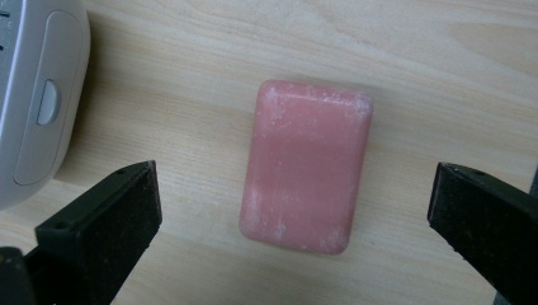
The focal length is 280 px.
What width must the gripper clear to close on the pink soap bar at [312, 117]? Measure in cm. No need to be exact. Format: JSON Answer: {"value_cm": 5}
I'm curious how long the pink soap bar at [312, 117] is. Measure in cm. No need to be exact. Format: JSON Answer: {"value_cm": 7}
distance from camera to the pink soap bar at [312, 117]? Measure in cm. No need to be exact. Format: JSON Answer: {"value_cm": 12}
